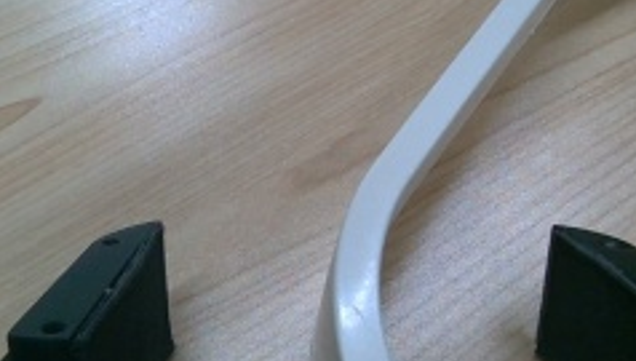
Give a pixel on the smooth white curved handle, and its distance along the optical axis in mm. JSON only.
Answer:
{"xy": [367, 311], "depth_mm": 65}

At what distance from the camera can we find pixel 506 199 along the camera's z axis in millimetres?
123

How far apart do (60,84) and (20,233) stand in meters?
0.040

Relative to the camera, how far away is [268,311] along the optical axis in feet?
0.353

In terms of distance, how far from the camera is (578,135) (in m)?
0.133

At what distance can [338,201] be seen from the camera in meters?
0.121

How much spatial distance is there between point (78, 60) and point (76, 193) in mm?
39

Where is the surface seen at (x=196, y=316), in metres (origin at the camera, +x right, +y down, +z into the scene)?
(-0.023, 0.026, 0.106)

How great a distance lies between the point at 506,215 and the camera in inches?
4.75

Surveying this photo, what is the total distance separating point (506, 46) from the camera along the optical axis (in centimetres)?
9.3

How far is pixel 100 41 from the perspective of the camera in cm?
14.6

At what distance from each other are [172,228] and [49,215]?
26 millimetres

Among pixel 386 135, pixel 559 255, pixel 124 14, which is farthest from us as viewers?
pixel 124 14

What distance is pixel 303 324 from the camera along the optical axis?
0.106m

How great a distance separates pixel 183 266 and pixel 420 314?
4.7 cm

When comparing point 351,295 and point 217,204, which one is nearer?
point 351,295

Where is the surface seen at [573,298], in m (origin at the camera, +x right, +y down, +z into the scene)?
(0.037, 0.017, 0.083)

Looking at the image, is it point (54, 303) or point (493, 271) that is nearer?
point (54, 303)
